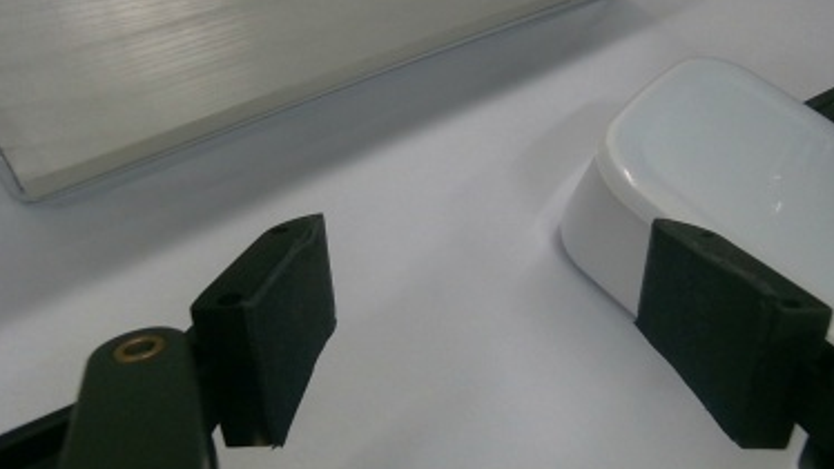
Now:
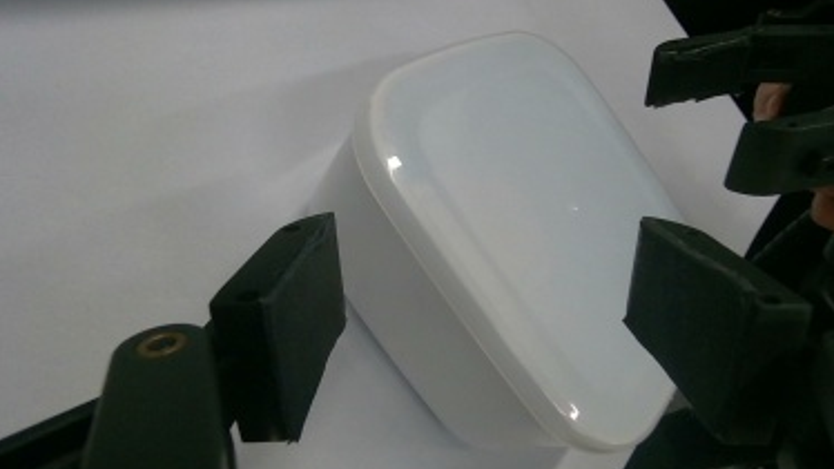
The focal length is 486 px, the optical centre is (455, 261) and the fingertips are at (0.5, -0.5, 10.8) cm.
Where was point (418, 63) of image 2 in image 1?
[629, 101]
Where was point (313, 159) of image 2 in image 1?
[559, 191]
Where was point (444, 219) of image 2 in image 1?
[676, 205]
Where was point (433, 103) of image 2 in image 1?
[647, 125]
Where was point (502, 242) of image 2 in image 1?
[724, 217]
